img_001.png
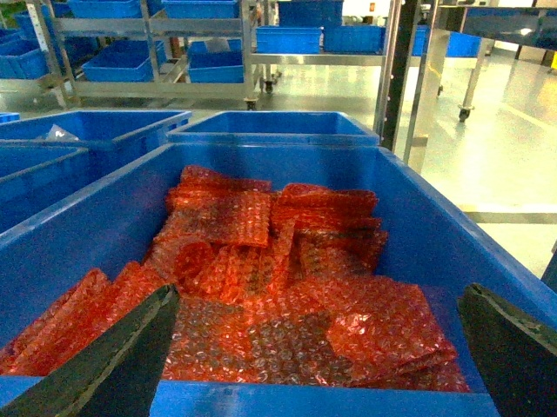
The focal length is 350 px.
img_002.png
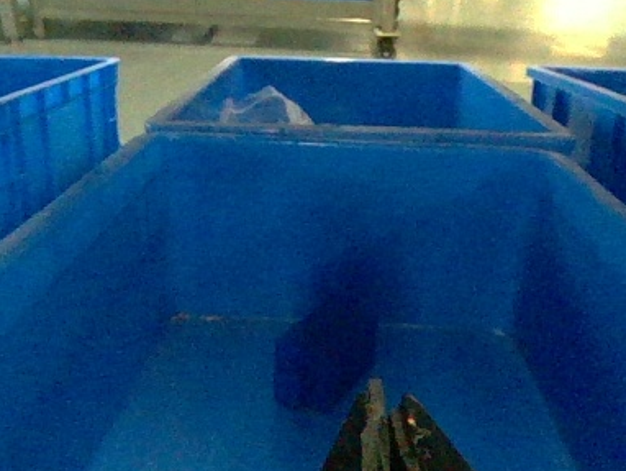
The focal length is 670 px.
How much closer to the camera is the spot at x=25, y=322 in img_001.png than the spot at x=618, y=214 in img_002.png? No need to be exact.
12 centimeters

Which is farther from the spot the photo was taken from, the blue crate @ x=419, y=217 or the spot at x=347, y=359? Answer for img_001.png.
the blue crate @ x=419, y=217

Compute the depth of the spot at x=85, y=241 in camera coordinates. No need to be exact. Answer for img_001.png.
about 32 centimeters

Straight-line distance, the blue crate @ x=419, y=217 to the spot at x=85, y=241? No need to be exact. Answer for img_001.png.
about 32 centimeters

